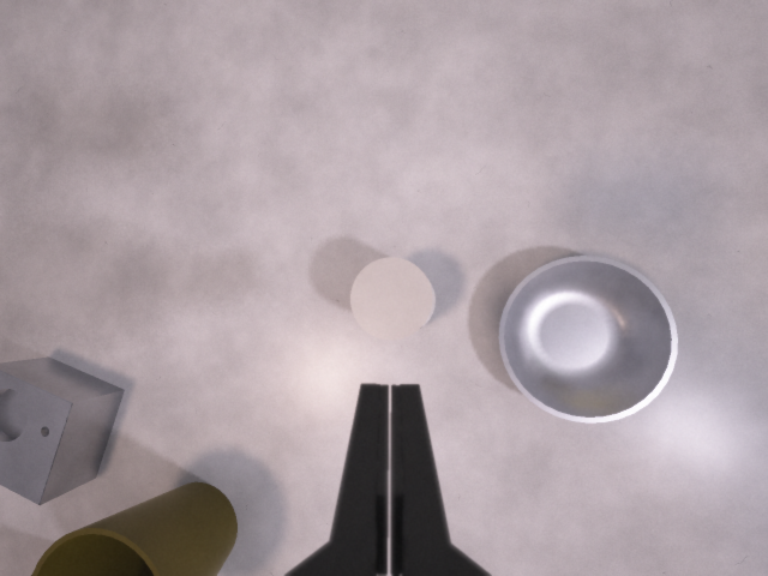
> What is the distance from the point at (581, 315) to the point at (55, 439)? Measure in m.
0.348
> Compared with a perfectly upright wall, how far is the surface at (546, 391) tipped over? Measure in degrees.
40
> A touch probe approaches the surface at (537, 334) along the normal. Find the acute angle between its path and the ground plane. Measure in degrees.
88
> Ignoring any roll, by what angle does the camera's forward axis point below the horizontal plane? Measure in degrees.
80
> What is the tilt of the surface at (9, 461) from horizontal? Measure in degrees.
0
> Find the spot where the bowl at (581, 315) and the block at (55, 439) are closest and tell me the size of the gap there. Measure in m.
0.276
